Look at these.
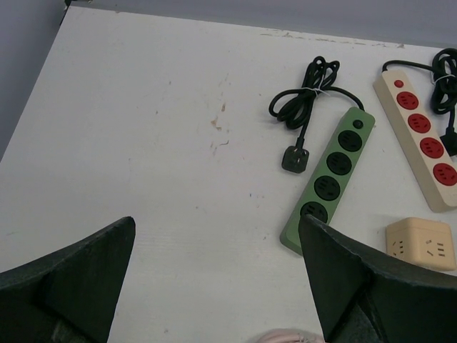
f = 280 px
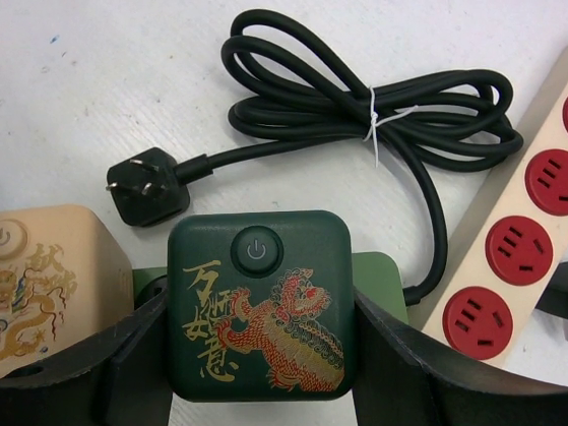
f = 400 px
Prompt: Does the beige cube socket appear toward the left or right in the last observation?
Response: left

